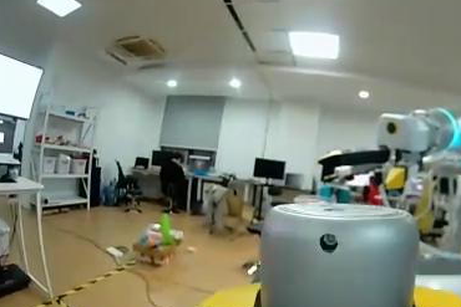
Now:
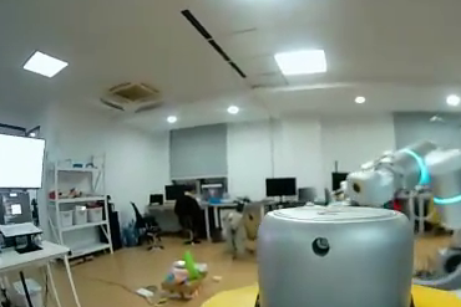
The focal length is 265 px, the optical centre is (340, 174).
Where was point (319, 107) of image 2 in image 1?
[321, 95]
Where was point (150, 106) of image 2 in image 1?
[153, 65]
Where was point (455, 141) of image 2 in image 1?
hidden
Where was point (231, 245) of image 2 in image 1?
[210, 219]
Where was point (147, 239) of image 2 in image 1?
[126, 201]
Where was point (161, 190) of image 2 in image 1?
[148, 154]
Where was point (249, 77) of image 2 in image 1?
[259, 52]
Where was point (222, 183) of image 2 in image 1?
[210, 156]
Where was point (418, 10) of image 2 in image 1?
[441, 12]
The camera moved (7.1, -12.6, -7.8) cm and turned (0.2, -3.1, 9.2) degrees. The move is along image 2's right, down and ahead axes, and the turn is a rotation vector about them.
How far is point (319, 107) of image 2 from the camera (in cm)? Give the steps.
Match in image 1: (321, 95)
Lens distortion: small
Corrected for the turn = (321, 95) rotated by (-0.2, 3.1, -9.2) degrees = (323, 99)
Disparity in y = 99 - 107 = -8 px, too small to triangulate
Depth by eye ~ 478.2 cm
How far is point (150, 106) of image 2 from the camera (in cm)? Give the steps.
Match in image 1: (153, 65)
Lens distortion: too large to triangulate
Depth by eye ~ 367.6 cm
